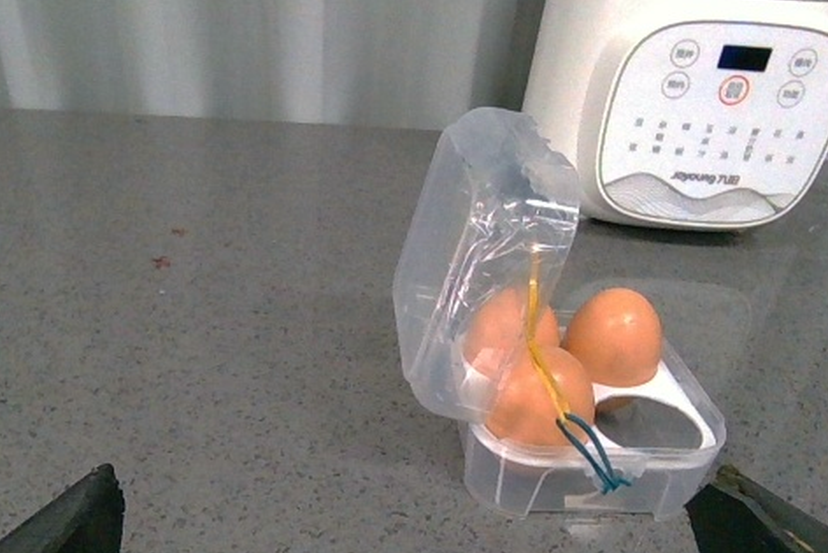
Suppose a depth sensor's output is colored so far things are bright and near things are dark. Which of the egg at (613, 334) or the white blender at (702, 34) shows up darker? The egg.
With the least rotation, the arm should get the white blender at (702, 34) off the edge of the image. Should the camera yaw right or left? Left.
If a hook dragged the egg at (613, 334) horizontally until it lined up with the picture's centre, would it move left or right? Left.
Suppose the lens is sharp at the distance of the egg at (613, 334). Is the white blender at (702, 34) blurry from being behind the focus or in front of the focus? Behind the focus.
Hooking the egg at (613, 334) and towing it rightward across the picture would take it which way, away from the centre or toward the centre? Away from the centre.
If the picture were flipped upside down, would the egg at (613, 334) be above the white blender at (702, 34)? Yes.
